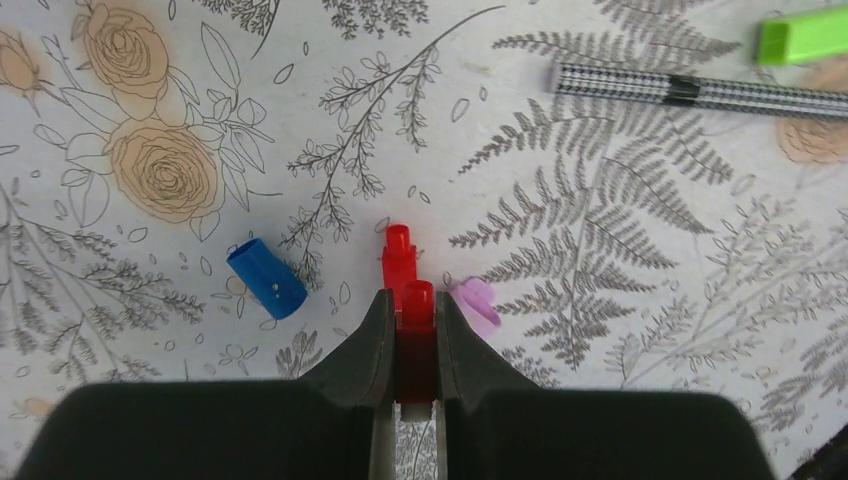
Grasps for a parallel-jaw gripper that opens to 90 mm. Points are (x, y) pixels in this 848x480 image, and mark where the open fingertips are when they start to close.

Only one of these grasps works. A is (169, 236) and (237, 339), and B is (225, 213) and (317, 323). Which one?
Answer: B

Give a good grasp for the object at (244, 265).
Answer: [[236, 291], [309, 253]]

